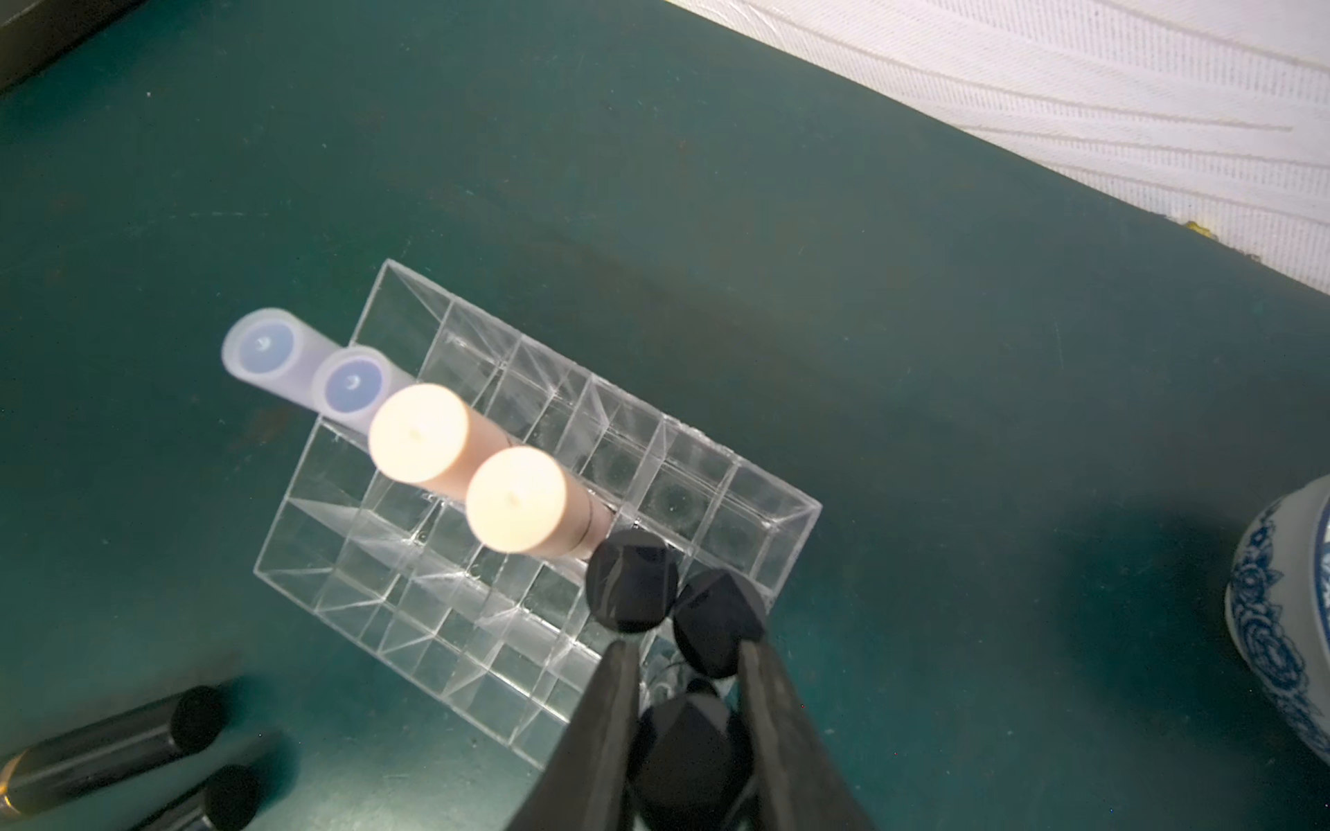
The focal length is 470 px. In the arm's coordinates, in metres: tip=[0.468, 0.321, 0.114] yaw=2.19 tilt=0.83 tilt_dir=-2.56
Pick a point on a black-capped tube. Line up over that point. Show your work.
Black-capped tube: at (688, 755)
Going straight down, the gripper lands at: (669, 634)
Error right in the image ≈ -0.001 m
Error up in the image ≈ -0.007 m
Image right, in the arm's axes = (cos(yaw), sin(yaw)) = (cos(2.19), sin(2.19)) = (-0.580, 0.814)
Image up, in the arm's axes = (-sin(yaw), cos(yaw)) = (-0.814, -0.580)
Move = error right × image right + error up × image up = -0.001 × (-0.580, 0.814) + (-0.007) × (-0.814, -0.580) = (0.006, 0.003) m
Target = tip + move = (0.468, 0.321) + (0.006, 0.003) = (0.474, 0.324) m
Distance to move = √(0.006² + 0.003²) = 0.007 m
Lined up before moving (within 0.02 m)? 0.007 < 0.02, so yes
